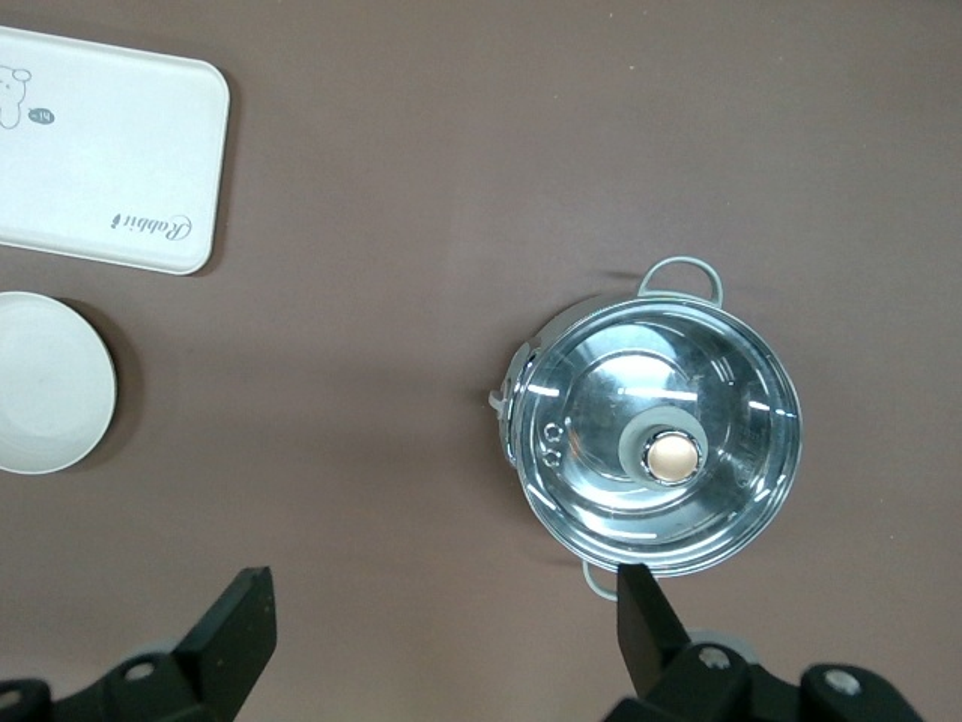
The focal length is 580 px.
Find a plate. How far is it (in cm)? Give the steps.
Position in the image: (57, 382)
Opposite edges: (57, 301), (57, 470)
Apparent size = 470 - 301 = 169 px
Real size ≈ 18.4 cm
Distance from the camera = focal length * real size / apparent size = 580 * 18.4 / 169 = 63.1 cm
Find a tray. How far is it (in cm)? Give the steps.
Position in the image: (111, 131)
Opposite edges: (85, 258), (121, 49)
Apparent size = sqrt((121 - 85)^2 + (258 - 49)^2) = 212 px
Real size ≈ 22.0 cm
Distance from the camera = focal length * real size / apparent size = 580 * 22.0 / 212 = 60.2 cm
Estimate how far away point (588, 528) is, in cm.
52.1
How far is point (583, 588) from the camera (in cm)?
64.0
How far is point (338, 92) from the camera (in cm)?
59.4
